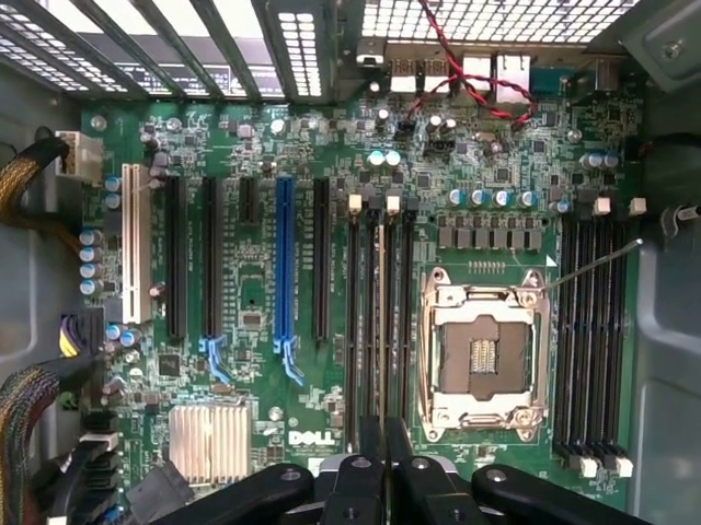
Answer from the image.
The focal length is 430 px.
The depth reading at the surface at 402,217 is 24.6 cm.
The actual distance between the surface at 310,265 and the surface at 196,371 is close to 9.1 cm.
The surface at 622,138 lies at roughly 25.1 cm from the camera.
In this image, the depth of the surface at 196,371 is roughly 25.1 cm.
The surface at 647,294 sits 25.2 cm from the camera.
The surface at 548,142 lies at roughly 25.0 cm from the camera.
